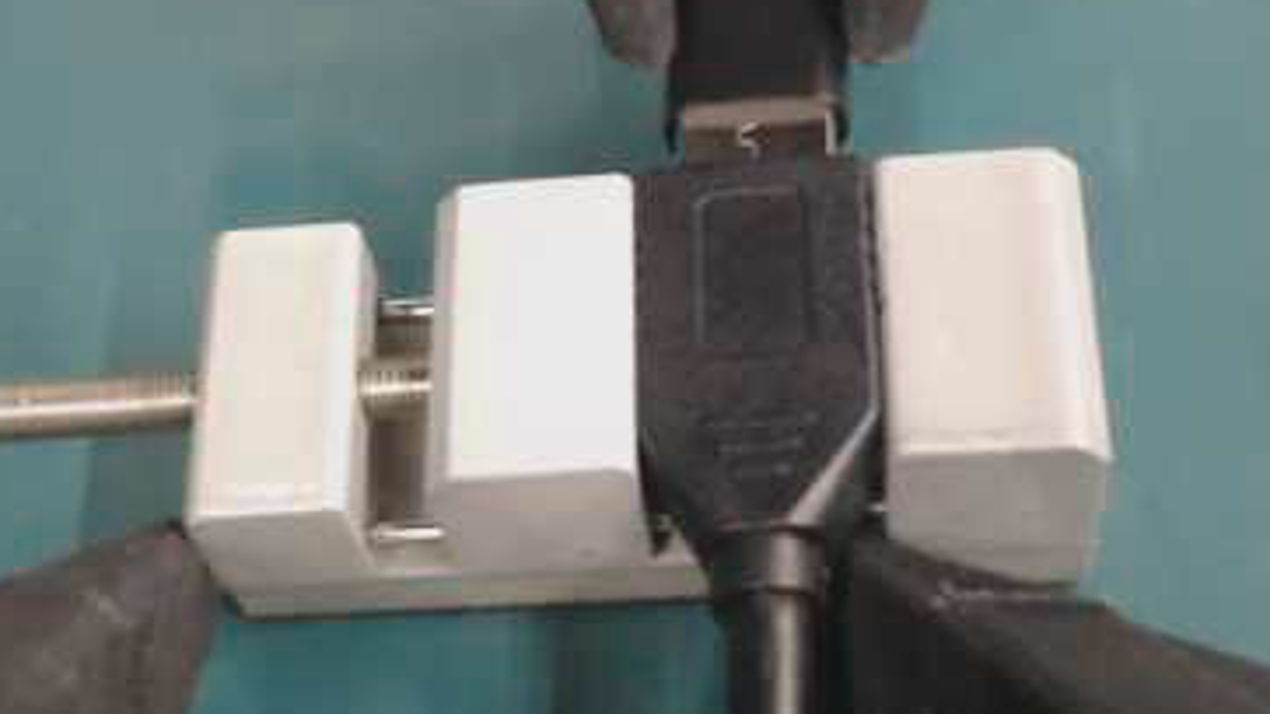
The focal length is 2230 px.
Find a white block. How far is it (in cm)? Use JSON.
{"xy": [995, 404], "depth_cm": 15.3}
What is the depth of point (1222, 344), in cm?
16.8
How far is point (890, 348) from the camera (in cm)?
15.6
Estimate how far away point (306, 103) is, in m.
0.191
